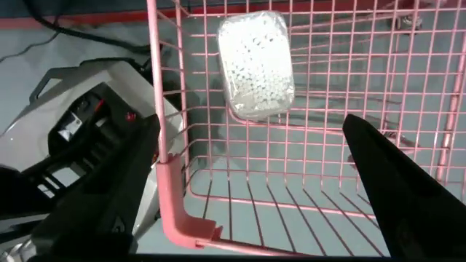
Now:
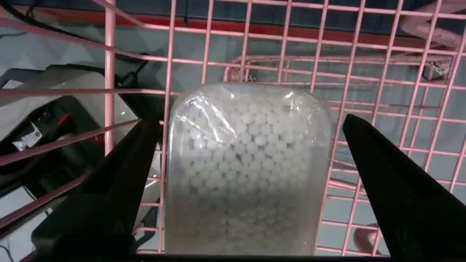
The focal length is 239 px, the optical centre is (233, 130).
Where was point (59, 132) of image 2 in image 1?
[96, 117]
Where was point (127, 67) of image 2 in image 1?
[143, 57]
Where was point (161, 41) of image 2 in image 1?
[168, 32]
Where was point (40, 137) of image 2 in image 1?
[80, 124]
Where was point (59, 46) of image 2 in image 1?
[81, 48]
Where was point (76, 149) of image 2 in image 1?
[112, 129]
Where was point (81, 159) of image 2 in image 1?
[116, 138]
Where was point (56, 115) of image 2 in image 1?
[92, 103]
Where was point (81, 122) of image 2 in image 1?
[114, 105]
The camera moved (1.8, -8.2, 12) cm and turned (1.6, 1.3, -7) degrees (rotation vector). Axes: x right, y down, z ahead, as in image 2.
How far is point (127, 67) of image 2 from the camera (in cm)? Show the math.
Same point in image 1: (143, 57)
Lens distortion: small
With the camera's turn undone = (143, 57) rotated by (-1.6, -1.3, 7) degrees = (147, 53)
Parallax in x = 147 - 127 = 20 px
Pixels from centre = 147 - 233 = -86 px
Depth = (focal length · move right - pixels from centre · move ahead) / parallax = (239 · 1.8 - (-86) · 12) / 20 = (430.2 - (-1032)) / 20 = 1462.2 / 20 = 73.1 cm
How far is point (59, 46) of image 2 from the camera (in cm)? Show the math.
Same point in image 1: (81, 48)
Lens distortion: small
With the camera's turn undone = (81, 48) rotated by (-1.6, -1.3, 7) degrees = (86, 36)
Parallax in x = 86 - 59 = 27 px
Pixels from centre = 86 - 233 = -147 px
Depth = (focal length · move right - pixels from centre · move ahead) / parallax = (239 · 1.8 - (-147) · 12) / 27 = (430.2 - (-1764)) / 27 = 2194.2 / 27 = 81.3 cm
